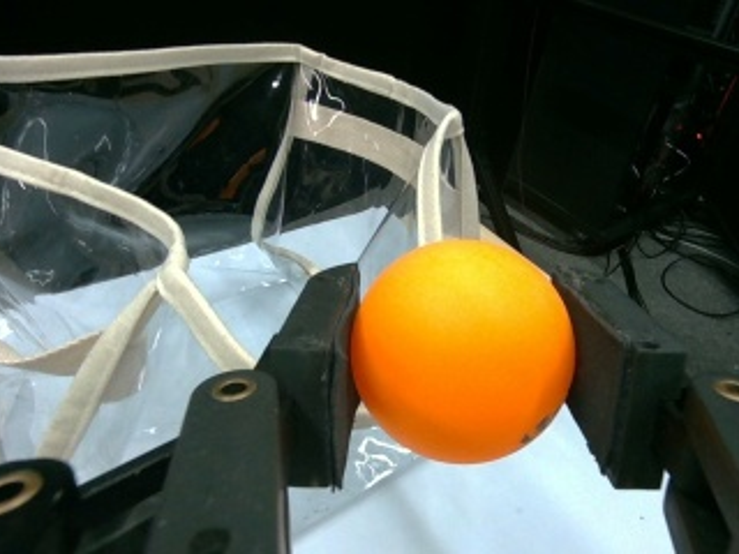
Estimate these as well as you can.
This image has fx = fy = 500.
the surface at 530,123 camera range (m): 1.474
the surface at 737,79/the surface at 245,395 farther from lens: surface at 737,79
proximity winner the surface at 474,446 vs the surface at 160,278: surface at 474,446
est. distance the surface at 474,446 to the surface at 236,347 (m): 0.080
